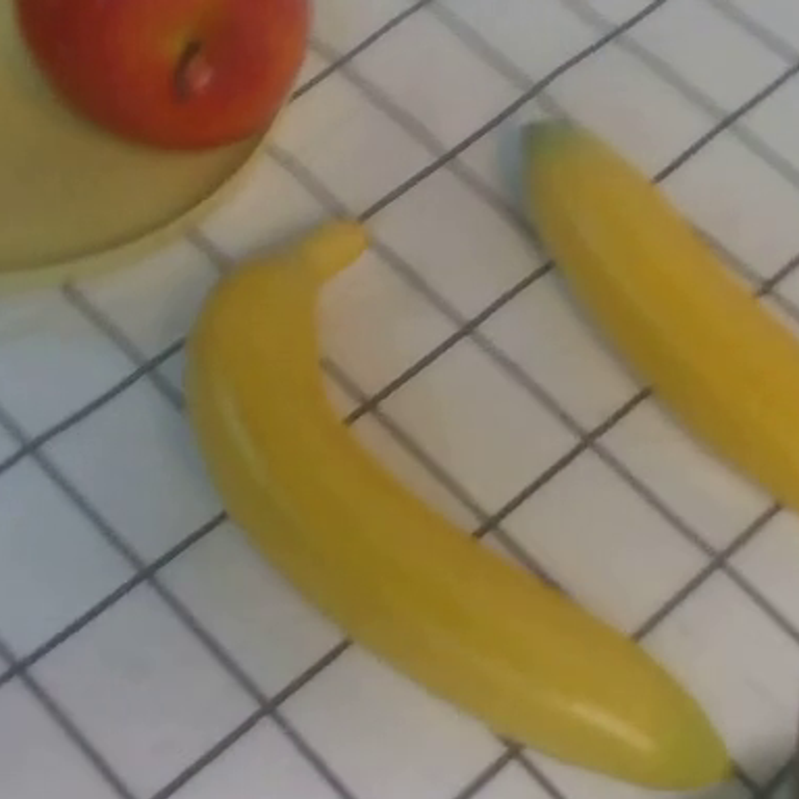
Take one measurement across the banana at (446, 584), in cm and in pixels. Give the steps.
Actual size ≈ 16.2 cm
Edge pixels: (229, 277), (573, 763)
Size in pixels = √((573 - 229)² + (763 - 277)²) = 595 px
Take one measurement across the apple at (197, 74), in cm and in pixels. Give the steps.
Actual size ≈ 6.7 cm
Edge pixels: (46, 74), (294, 74)
Size in pixels = 294 - 46 = 248 px
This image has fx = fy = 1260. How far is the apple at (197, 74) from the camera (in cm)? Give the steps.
Distance = focal length × actual size / size in pixels = 1260 × 6.7 / 248 = 34.0 cm
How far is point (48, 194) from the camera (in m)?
0.389
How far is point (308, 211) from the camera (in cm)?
39.2
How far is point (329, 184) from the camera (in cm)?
40.1
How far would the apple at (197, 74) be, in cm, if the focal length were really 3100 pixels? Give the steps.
Distance = focal length × actual size / size in pixels = 3100 × 6.7 / 248 = 83.8 cm
